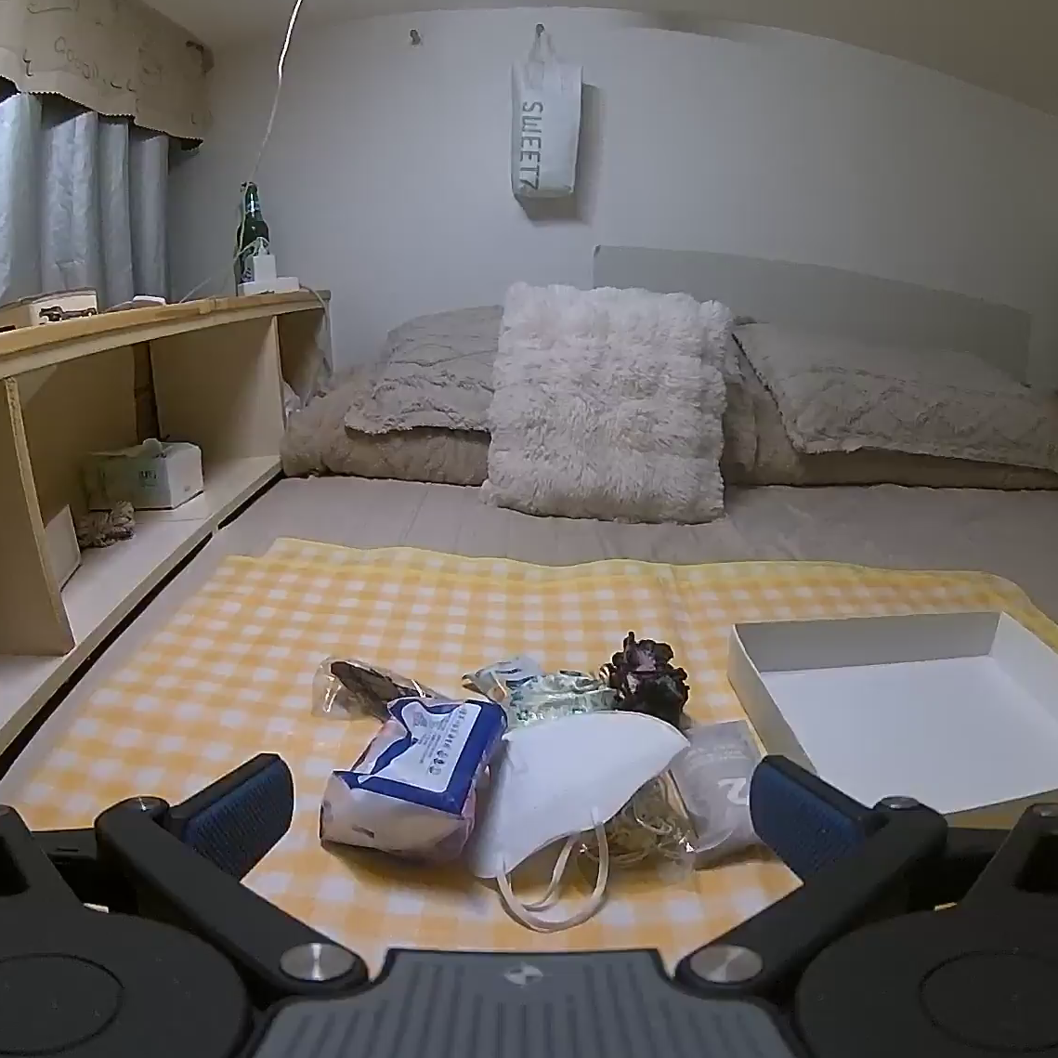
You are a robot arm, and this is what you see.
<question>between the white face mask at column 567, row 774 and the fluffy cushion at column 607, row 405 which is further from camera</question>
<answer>the fluffy cushion</answer>
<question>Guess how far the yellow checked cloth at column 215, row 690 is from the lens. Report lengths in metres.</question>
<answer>0.529 metres</answer>
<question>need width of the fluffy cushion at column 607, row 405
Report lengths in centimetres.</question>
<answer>34.8 centimetres</answer>
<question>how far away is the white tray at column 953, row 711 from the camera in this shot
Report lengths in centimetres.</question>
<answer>52.8 centimetres</answer>
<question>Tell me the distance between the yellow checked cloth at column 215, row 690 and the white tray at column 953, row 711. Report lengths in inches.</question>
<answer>25.1 inches</answer>
